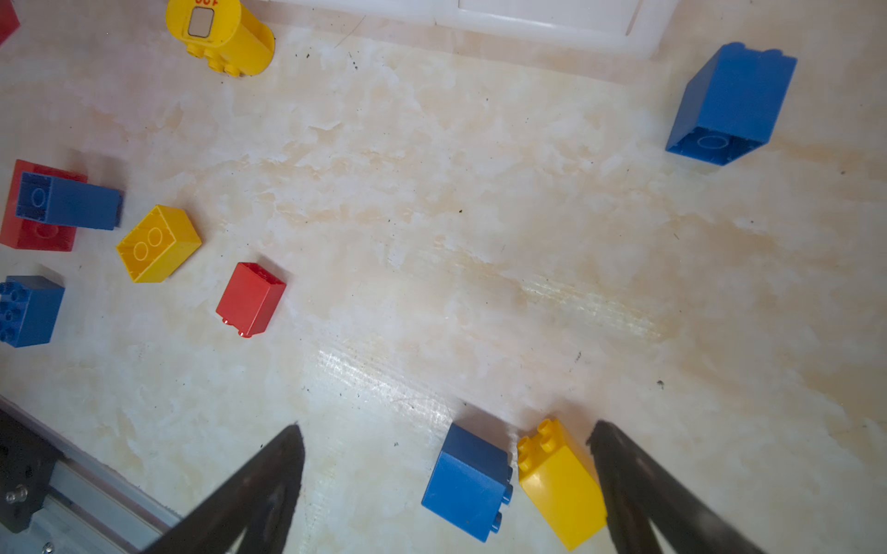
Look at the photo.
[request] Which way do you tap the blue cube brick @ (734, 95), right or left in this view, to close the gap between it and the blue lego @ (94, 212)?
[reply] left
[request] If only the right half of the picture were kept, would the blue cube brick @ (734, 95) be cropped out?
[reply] no
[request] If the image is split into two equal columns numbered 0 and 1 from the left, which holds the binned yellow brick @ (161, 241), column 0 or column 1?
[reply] column 0
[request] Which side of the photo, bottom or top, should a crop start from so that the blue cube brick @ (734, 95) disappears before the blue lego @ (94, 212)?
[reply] top
